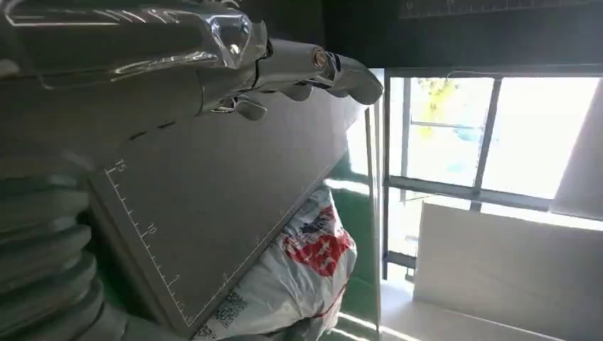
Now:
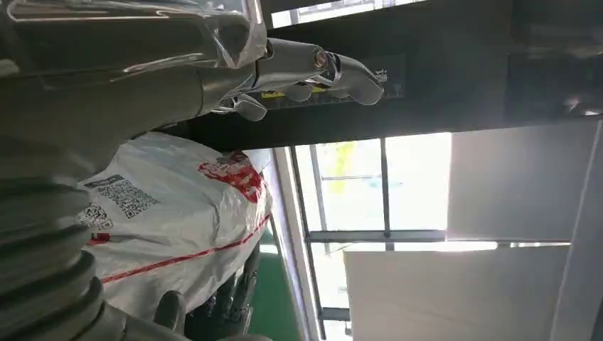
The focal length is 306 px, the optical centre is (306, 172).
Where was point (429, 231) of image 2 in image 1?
[524, 196]
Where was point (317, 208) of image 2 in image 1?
[400, 152]
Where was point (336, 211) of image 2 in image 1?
[420, 159]
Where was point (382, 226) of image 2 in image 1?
[471, 183]
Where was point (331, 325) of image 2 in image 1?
[393, 268]
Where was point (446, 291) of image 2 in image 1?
[532, 264]
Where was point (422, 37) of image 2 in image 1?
out of view
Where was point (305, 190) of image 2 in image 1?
[391, 133]
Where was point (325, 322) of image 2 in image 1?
[389, 264]
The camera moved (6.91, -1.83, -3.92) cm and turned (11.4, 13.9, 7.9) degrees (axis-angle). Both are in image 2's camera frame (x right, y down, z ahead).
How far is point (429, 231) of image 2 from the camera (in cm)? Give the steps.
Same point in image 1: (524, 196)
Lens distortion: small
Without the rotation = (524, 196) rotated by (-11.4, -13.9, -7.9) degrees = (436, 229)
Parallax in x = 436 − 429 = 7 px, too small to triangulate
Depth by eye ≈ 229.6 cm
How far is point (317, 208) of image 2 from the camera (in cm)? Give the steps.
Same point in image 1: (400, 152)
Lens distortion: small
Without the rotation = (400, 152) rotated by (-11.4, -13.9, -7.9) degrees = (324, 206)
Parallax in x = 324 − 317 = 7 px, too small to triangulate
Depth by eye ≈ 269.9 cm
